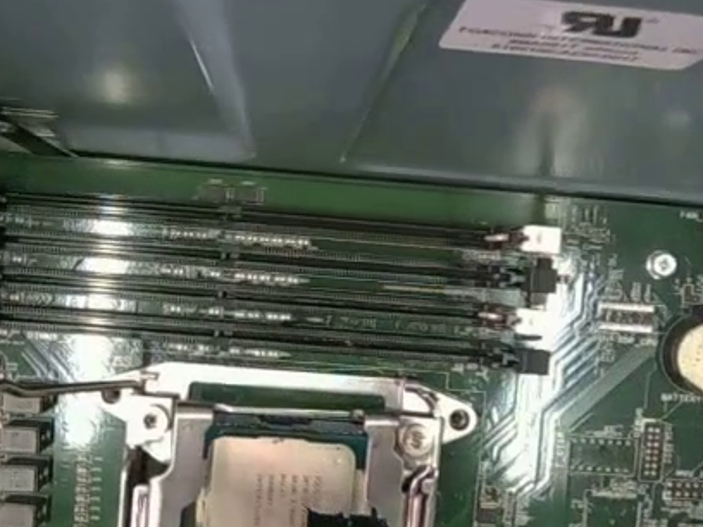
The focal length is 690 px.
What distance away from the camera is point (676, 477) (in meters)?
0.20

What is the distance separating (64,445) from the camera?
0.18 m

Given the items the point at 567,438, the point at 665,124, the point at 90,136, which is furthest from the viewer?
the point at 567,438

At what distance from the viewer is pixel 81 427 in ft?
0.59

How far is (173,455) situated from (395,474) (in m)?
0.06

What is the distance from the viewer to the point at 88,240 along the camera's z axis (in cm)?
17.8

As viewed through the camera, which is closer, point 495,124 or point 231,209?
point 495,124

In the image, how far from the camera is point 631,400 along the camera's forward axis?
0.19m

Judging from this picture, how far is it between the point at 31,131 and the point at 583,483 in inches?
6.95

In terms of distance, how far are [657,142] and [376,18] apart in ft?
0.24

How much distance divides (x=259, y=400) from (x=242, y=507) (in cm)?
2.8

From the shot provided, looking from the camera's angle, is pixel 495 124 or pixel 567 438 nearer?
pixel 495 124

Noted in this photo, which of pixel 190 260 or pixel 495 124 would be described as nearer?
pixel 495 124

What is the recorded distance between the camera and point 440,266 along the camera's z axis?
18.6 cm

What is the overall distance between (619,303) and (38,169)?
0.532 feet

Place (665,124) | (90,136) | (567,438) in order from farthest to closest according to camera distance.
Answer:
(567,438), (90,136), (665,124)

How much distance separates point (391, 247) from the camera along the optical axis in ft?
0.61

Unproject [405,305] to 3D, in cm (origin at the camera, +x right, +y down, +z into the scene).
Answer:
(1.4, 1.1, 18.5)

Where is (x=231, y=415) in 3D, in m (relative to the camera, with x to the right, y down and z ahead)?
(-0.032, 0.041, 0.180)

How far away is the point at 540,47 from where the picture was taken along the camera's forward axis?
8.3 centimetres

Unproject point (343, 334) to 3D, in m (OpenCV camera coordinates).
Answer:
(-0.002, 0.019, 0.184)

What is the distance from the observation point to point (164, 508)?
0.17 meters
